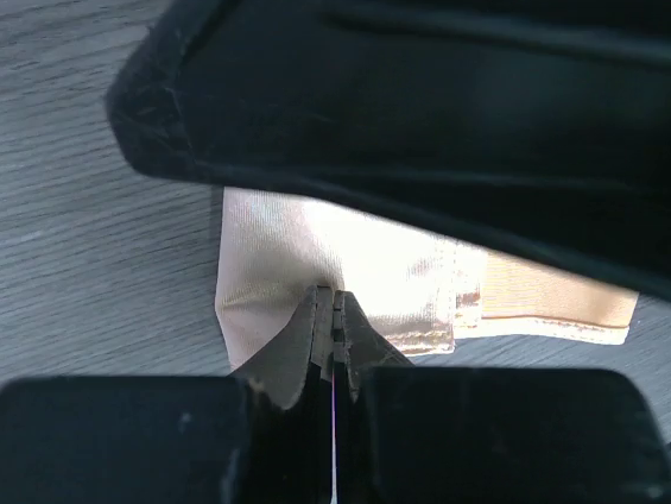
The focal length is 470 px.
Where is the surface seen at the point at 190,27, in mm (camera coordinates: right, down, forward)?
(-16, -25, 51)

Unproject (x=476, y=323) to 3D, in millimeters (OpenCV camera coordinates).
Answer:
(53, 27, 175)

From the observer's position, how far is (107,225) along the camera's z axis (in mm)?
125

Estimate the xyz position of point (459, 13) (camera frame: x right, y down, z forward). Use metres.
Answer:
(0.012, -0.024, 0.046)

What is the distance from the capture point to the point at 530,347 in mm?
203

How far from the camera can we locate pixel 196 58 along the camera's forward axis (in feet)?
0.176

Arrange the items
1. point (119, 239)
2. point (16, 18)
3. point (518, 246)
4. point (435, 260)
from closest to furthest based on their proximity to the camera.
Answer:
point (518, 246), point (16, 18), point (119, 239), point (435, 260)

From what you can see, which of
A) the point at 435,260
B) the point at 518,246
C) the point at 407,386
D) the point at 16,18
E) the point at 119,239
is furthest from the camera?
the point at 435,260

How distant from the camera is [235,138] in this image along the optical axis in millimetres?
61

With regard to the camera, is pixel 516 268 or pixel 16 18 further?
pixel 516 268

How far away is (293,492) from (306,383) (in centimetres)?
1.8

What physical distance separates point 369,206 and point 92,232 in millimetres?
94

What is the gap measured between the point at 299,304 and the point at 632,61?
0.324ft

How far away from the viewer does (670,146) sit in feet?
0.164

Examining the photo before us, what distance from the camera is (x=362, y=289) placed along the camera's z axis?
0.512 feet

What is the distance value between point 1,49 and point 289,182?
0.284 feet

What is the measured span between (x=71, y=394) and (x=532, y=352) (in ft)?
0.670

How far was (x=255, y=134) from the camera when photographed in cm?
6.0

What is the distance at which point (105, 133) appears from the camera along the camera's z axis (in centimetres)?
11.6

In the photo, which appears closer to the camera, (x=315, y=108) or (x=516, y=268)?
(x=315, y=108)

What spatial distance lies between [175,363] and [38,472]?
0.404 feet

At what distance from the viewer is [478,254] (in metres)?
0.164

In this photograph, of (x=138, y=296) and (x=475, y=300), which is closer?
(x=138, y=296)
